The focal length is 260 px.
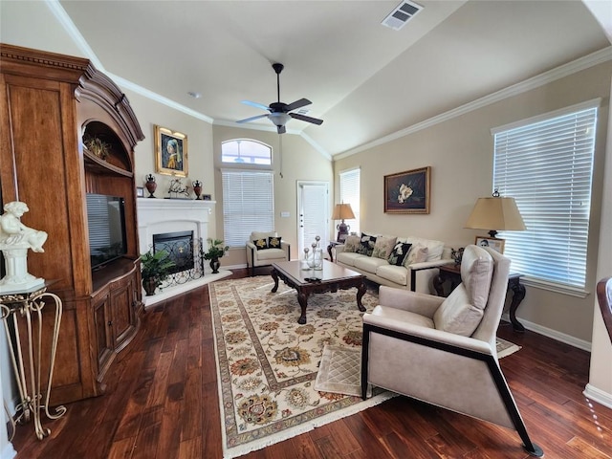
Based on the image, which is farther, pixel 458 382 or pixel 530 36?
pixel 530 36

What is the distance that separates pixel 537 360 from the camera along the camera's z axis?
2.31 m

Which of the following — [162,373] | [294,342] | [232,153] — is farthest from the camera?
[232,153]

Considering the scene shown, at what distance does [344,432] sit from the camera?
1.58 m

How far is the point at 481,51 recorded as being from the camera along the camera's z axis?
9.09ft

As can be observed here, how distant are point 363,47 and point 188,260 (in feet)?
14.6

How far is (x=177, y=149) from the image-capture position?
4.80 meters

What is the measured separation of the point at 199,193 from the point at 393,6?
4099mm

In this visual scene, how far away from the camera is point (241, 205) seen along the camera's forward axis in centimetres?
599

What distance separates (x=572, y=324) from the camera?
8.45ft

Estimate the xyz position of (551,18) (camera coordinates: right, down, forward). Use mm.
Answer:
(2108, -1812, 2250)

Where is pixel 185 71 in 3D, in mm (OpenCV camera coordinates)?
(-1660, -2189, 3621)

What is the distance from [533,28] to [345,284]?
3.10m

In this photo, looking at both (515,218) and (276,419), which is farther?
(515,218)

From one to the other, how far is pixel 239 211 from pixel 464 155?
14.6 feet

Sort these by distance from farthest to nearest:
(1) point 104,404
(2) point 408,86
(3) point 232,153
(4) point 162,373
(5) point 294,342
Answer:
1. (3) point 232,153
2. (2) point 408,86
3. (5) point 294,342
4. (4) point 162,373
5. (1) point 104,404

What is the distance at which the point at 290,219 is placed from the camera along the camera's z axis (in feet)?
21.4

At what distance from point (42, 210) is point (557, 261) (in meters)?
4.44

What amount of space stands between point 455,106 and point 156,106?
4.69m

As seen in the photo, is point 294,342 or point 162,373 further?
point 294,342

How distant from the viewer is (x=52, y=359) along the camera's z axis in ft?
5.57

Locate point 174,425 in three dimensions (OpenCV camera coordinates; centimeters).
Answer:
(-83, 123, 165)

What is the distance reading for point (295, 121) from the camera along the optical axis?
19.2ft
